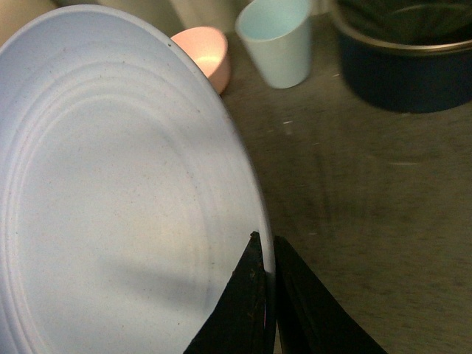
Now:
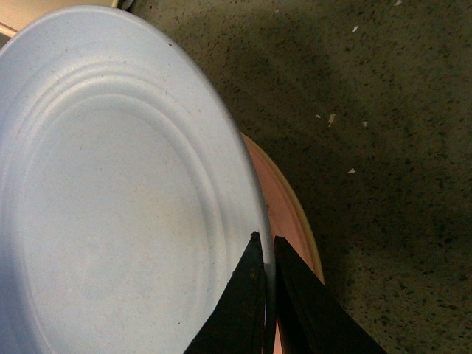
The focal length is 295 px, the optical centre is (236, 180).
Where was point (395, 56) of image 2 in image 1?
hidden
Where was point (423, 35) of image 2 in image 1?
hidden
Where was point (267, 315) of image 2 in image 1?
on the gripper
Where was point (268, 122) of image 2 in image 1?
hidden
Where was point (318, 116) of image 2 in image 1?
hidden
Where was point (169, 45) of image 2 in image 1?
moved
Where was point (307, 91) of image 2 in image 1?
hidden
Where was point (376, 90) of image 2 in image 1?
hidden
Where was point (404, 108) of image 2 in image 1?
hidden
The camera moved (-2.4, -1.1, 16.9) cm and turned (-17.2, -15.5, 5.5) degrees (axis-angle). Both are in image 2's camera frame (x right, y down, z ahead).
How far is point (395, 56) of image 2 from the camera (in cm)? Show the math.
In image 1: hidden, so can't triangulate
Estimated depth ~ 15.4 cm
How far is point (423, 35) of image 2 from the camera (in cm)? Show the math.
In image 1: hidden, so can't triangulate
Estimated depth ~ 14.8 cm
